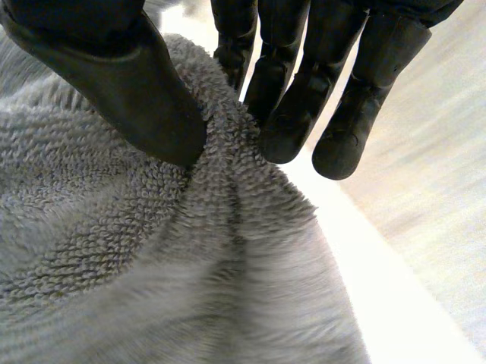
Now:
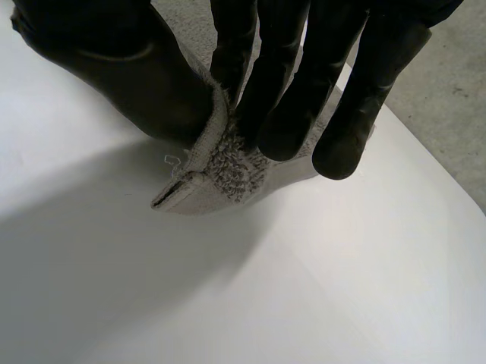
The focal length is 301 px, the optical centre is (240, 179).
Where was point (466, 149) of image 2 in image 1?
out of view
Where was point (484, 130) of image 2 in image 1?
out of view
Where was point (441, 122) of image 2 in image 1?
out of view
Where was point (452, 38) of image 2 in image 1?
out of view
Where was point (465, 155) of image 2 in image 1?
out of view
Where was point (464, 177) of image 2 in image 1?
out of view
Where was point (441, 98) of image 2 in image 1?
out of view
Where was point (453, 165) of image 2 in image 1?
out of view
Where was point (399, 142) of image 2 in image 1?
out of view
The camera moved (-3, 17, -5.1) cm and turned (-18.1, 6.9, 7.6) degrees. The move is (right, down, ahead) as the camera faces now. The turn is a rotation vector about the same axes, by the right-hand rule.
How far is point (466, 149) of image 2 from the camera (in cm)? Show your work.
In image 1: out of view, so can't triangulate
Depth by eye: about 58.3 cm
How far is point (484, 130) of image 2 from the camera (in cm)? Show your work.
In image 1: out of view, so can't triangulate
Depth by eye: about 55.7 cm
